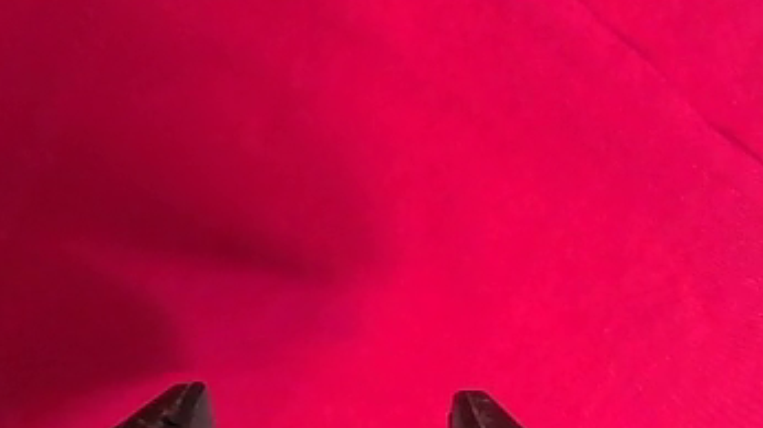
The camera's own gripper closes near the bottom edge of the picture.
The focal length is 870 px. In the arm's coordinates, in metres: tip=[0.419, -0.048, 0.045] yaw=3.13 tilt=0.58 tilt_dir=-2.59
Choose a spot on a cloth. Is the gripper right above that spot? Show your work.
Cloth: at (636, 109)
Going straight down, the gripper lands at: (264, 330)
Offset right in the picture ≈ 0.084 m
Offset up in the picture ≈ 0.032 m
Picture right, in the arm's axes = (cos(yaw), sin(yaw)) = (cos(3.13), sin(3.13)) = (-1.000, 0.012)
Picture up, in the arm's axes = (-sin(yaw), cos(yaw)) = (-0.012, -1.000)
Move = offset right × picture right + offset up × picture up = 0.084 × (-1.000, 0.012) + 0.032 × (-0.012, -1.000) = (-0.084, -0.031) m
New position = tip + move = (0.419, -0.048) + (-0.084, -0.031) = (0.335, -0.079) m
Length of the move = √((-0.084)² + (-0.031)²) = 0.090 m
Lined up (within 0.02 m)? 0.090 ≥ 0.02, so no
